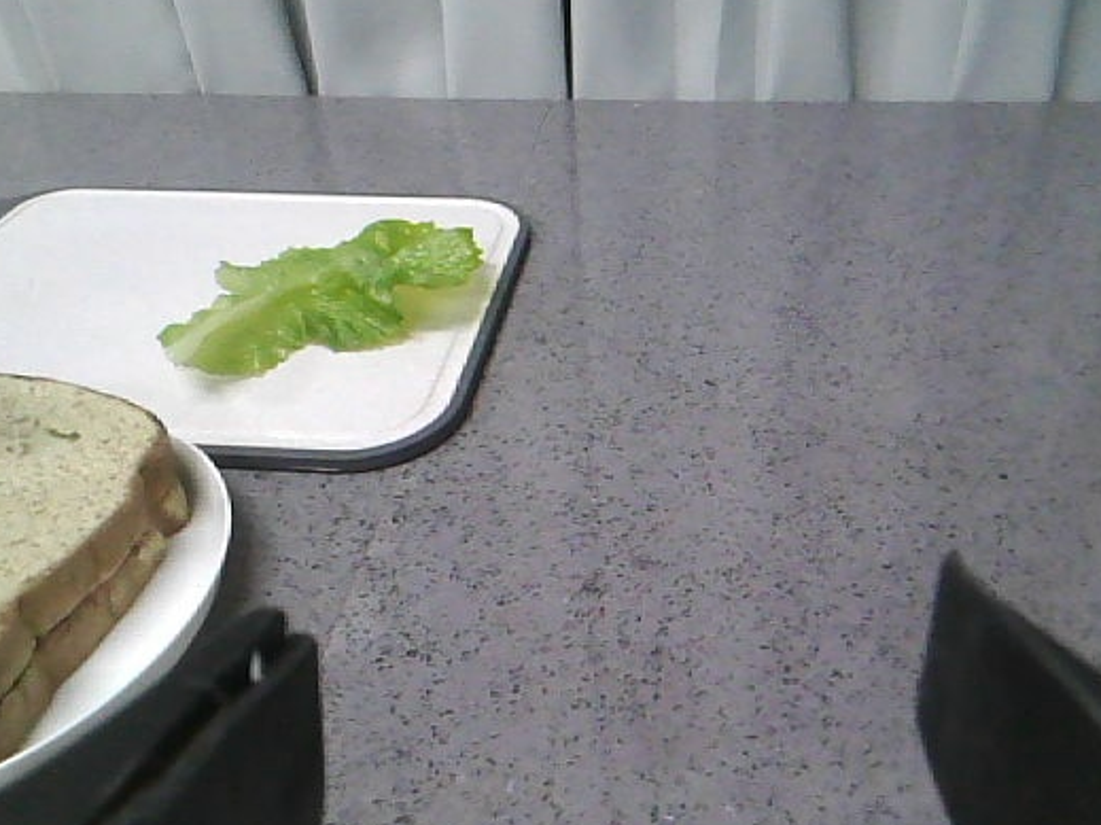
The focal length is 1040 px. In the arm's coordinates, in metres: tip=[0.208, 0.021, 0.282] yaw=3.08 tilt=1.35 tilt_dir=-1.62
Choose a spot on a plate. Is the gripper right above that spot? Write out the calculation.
Plate: at (158, 628)
Going straight down, the gripper lands: below the picture
Error right in the picture ≈ -0.156 m
Error up in the picture ≈ 0.164 m
Picture right, in the arm's axes = (cos(yaw), sin(yaw)) = (cos(3.08), sin(3.08)) = (-0.998, 0.062)
Picture up, in the arm's axes = (-sin(yaw), cos(yaw)) = (-0.062, -0.998)
Move = error right · picture right + error up · picture up = -0.156 · (-0.998, 0.062) + 0.164 · (-0.062, -0.998) = (0.146, -0.173) m
New position = tip + move = (0.208, 0.021) + (0.146, -0.173) = (0.354, -0.152) m
Length of the move = √(0.146² + (-0.173)²) = 0.226 m
Lined up (within 0.02 m)? 0.226 ≥ 0.02, so no
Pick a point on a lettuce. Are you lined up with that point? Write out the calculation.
Lettuce: at (327, 295)
Going straight down, the gripper lands: below the picture
Error right in the picture ≈ -0.139 m
Error up in the picture ≈ 0.355 m
Picture right, in the arm's axes = (cos(yaw), sin(yaw)) = (cos(3.08), sin(3.08)) = (-0.998, 0.062)
Picture up, in the arm's axes = (-sin(yaw), cos(yaw)) = (-0.062, -0.998)
Move = error right · picture right + error up · picture up = -0.139 · (-0.998, 0.062) + 0.355 · (-0.062, -0.998) = (0.117, -0.363) m
New position = tip + move = (0.208, 0.021) + (0.117, -0.363) = (0.325, -0.342) m
Length of the move = √(0.117² + (-0.363)²) = 0.381 m
Lined up (within 0.02 m)? 0.381 ≥ 0.02, so no
